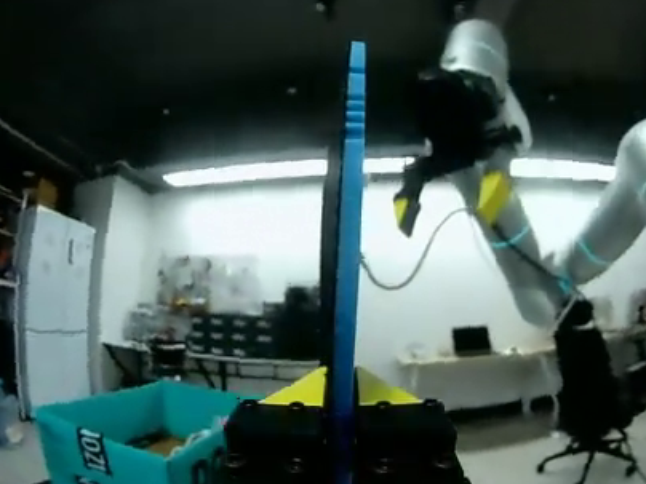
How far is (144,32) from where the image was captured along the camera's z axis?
217.0cm

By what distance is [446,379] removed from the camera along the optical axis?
2874mm

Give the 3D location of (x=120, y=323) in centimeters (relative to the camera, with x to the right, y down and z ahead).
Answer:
(-228.4, 90.7, 323.6)

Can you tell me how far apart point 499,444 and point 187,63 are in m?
4.200

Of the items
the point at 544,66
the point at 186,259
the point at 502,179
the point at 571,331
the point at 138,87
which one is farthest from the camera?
the point at 186,259

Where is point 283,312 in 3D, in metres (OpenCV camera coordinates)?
(-0.340, 0.604, 2.854)

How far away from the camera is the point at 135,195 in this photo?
3.588 metres

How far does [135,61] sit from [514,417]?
494.1 centimetres

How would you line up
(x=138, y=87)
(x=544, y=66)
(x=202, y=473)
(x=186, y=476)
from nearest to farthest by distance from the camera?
(x=186, y=476), (x=202, y=473), (x=544, y=66), (x=138, y=87)

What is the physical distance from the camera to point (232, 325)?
290.2 cm

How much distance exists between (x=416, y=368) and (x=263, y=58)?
310.0 centimetres

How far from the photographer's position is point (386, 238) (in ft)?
10.590

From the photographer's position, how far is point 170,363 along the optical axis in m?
2.543

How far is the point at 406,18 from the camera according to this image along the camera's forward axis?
2.164 m

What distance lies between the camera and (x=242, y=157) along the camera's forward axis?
10.239 feet

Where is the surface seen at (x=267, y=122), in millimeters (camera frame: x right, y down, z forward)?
(-564, -1202, 3225)

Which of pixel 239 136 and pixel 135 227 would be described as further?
pixel 135 227

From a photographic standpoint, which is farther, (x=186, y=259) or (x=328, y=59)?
(x=186, y=259)

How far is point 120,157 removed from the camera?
11.033 feet

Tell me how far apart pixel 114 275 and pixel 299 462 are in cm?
389.4

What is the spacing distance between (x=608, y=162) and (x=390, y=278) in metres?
2.769

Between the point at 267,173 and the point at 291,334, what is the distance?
60.48 inches

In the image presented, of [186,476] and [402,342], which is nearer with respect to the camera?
[186,476]
